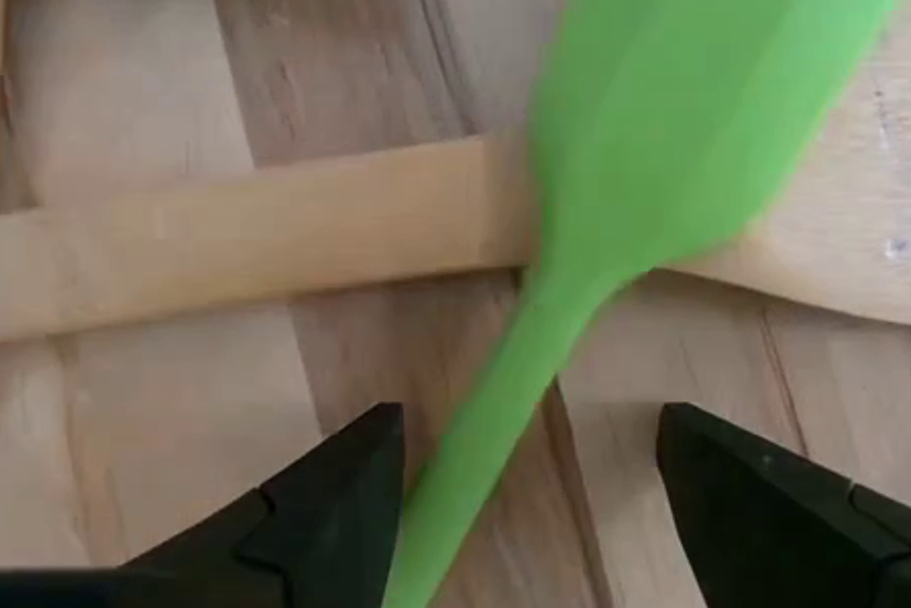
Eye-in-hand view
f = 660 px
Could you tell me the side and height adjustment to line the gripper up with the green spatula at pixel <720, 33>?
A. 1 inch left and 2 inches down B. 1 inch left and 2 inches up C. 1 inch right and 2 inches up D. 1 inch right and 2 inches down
C. 1 inch right and 2 inches up
